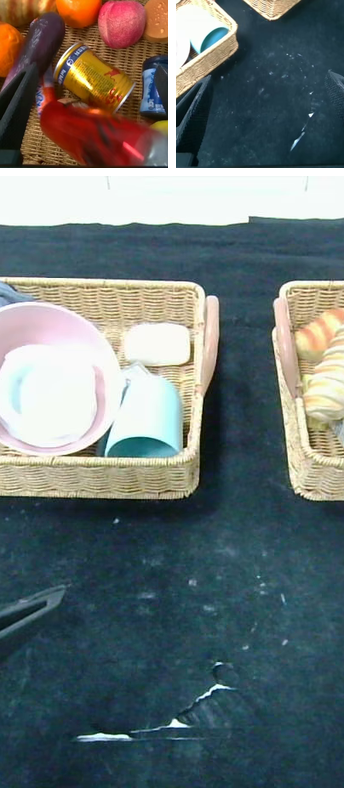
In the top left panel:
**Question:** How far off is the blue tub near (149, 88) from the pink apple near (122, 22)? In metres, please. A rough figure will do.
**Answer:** 0.10 metres

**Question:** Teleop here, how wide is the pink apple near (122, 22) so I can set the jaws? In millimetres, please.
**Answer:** 66 millimetres

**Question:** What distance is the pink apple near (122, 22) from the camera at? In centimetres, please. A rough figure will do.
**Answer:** 22 centimetres

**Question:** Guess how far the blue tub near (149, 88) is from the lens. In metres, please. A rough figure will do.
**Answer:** 0.22 metres

